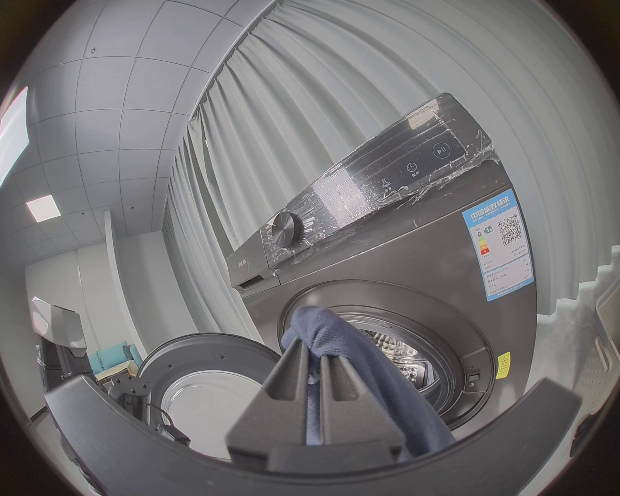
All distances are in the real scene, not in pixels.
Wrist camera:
A straight line from the spot at pixel column 443, row 161 to the spot at pixel column 177, row 157 would be 2.891 m long.
Looking through the camera, the spot at pixel column 440, row 240 is about 0.157 m away.
Along the camera's viewing axis, the spot at pixel column 177, row 157 is 1.805 m out.
The estimated depth of the spot at pixel column 318, row 302 from the camera is 0.297 m.
The distance from the camera to the spot at pixel column 301, row 99 is 0.760 m.
The spot at pixel column 443, row 161 has a depth from the camera of 0.131 m.
Comparing how far the spot at pixel column 443, row 361 and the spot at pixel column 250, row 141 are from the camera, the nearer is the spot at pixel column 443, row 361.
As the crow flies, the spot at pixel column 318, row 302 to the spot at pixel column 301, row 99 is 1.046 m.
